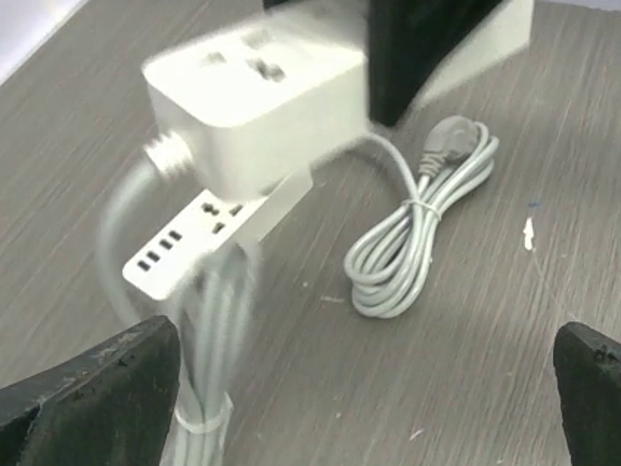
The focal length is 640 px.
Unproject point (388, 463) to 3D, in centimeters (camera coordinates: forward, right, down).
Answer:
(37.2, 4.7, 13.8)

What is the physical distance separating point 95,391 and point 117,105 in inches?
22.18

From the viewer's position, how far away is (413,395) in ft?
1.29

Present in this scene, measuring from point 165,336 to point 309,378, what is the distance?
0.29 metres

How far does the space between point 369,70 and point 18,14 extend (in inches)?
25.08

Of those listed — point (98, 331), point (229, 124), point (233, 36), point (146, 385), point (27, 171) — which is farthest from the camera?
point (27, 171)

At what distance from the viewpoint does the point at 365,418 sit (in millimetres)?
392

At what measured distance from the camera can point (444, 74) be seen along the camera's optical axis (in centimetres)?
23.1

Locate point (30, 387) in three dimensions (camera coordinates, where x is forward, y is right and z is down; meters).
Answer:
(0.103, -0.043, 0.024)

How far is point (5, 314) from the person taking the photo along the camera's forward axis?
1.645ft

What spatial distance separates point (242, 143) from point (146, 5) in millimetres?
607

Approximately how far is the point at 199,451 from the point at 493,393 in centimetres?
18.6

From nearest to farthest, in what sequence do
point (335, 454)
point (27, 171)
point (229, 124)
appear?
1. point (229, 124)
2. point (335, 454)
3. point (27, 171)

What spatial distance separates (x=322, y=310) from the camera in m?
0.45

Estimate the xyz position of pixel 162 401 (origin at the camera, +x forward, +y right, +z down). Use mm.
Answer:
(138, -31, 36)

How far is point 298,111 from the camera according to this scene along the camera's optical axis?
0.20 m

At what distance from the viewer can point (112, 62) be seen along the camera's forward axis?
67.5 cm

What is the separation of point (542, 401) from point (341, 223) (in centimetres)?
19.7

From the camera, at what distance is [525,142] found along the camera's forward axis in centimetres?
50.0

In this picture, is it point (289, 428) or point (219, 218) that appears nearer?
point (289, 428)

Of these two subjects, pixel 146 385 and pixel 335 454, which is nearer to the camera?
pixel 146 385

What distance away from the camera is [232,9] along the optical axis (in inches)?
27.26

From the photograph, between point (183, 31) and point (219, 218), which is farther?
point (183, 31)
